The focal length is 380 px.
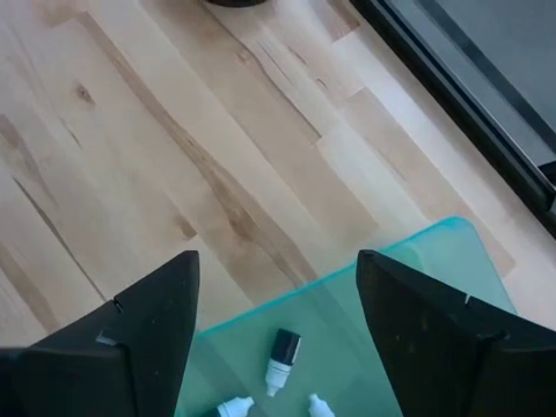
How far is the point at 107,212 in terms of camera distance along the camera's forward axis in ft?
0.960

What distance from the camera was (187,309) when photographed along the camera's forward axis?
8.6 centimetres

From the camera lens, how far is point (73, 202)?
288 millimetres

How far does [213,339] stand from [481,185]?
296 millimetres

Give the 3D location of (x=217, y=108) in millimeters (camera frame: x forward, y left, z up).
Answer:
(336, 55, 90)

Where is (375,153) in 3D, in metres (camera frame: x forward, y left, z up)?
(0.365, -0.092, 0.052)

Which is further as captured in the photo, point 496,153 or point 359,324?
point 496,153

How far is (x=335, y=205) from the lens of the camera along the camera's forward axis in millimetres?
343

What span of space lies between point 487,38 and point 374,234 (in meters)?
1.748

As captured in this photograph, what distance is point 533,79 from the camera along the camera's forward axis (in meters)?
1.698

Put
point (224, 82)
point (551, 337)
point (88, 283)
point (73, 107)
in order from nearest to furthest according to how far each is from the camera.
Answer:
point (551, 337) → point (88, 283) → point (73, 107) → point (224, 82)

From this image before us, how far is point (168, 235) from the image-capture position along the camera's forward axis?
30.1 centimetres

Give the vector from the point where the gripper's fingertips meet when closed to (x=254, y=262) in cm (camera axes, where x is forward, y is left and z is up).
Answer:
(20.3, 2.3, -2.7)

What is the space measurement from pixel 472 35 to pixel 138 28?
1.749 m

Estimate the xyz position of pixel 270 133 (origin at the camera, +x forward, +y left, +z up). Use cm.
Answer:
(34.3, 0.7, 6.8)

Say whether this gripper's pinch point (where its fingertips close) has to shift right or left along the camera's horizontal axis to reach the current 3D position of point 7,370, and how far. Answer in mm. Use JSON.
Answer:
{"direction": "left", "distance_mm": 27}

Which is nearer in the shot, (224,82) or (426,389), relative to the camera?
(426,389)

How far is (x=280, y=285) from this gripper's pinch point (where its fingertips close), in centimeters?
21.0

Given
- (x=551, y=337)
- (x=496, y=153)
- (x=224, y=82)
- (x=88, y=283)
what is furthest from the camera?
(x=496, y=153)

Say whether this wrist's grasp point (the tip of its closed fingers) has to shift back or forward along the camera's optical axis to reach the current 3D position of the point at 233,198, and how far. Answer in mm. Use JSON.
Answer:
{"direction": "forward", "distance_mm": 211}

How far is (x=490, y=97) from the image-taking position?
161.8 cm

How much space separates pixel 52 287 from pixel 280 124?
232mm

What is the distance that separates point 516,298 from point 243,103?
0.311 metres

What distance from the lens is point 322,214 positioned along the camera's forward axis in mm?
338

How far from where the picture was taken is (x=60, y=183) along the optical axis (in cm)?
28.8

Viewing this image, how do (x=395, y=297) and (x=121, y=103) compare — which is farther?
(x=121, y=103)

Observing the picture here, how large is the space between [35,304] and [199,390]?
0.138 meters
